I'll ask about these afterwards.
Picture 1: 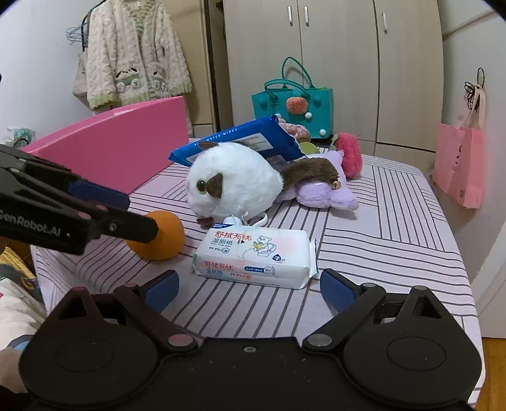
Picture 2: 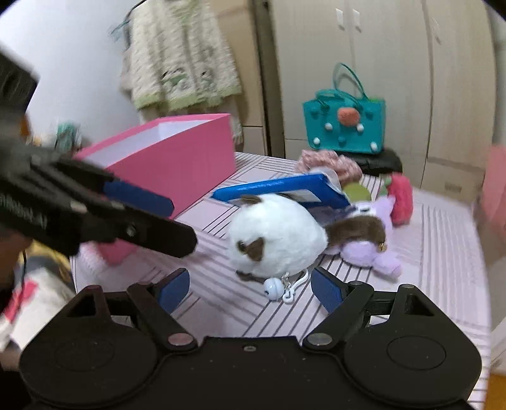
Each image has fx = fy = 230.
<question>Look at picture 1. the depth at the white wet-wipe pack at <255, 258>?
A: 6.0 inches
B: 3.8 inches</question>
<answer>A</answer>
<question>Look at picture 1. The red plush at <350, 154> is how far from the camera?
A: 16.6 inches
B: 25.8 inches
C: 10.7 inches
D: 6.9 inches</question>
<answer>C</answer>
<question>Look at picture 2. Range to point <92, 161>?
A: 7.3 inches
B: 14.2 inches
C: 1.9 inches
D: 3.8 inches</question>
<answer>B</answer>
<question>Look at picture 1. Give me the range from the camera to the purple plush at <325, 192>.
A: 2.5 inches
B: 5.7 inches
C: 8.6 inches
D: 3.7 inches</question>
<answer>C</answer>
